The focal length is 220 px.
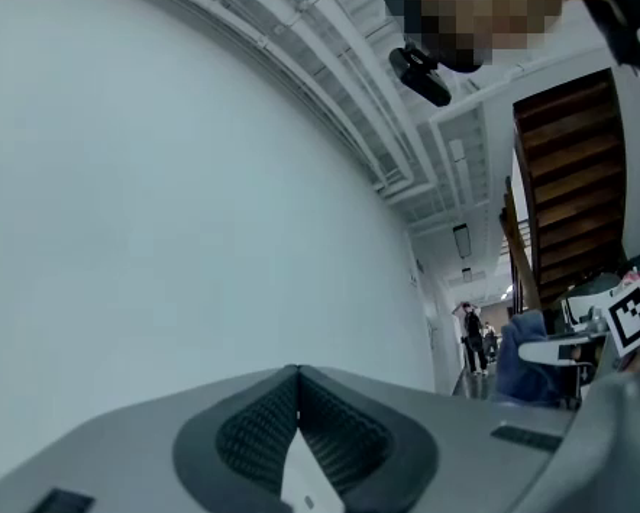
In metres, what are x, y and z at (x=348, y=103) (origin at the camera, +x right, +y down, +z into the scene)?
(0.233, -1.129, 1.442)

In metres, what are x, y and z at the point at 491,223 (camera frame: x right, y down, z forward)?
(2.534, -0.474, 2.844)

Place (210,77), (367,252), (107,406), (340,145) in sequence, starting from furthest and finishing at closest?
(340,145) > (367,252) > (210,77) > (107,406)

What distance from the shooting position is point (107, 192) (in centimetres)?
29.5

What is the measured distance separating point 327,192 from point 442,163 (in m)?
1.481

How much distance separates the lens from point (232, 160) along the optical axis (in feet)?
1.982

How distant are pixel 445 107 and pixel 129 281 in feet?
6.257

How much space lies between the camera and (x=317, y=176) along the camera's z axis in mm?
1064

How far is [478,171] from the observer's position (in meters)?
2.100

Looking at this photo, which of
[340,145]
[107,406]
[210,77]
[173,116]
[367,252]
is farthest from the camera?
[340,145]

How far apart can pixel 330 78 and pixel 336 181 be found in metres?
0.786

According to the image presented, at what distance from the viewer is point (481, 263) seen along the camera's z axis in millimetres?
4087

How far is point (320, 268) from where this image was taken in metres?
0.818

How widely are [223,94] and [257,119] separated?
0.547 ft

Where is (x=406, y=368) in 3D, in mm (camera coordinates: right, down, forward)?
(559, 706, 1279)

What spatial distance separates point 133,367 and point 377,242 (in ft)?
4.682

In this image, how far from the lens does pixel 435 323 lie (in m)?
2.438

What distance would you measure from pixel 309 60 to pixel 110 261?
1578 mm

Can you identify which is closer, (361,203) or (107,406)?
(107,406)

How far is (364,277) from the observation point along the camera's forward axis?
112.9cm

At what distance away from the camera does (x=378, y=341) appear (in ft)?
3.446

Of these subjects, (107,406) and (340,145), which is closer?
(107,406)

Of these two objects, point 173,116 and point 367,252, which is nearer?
point 173,116
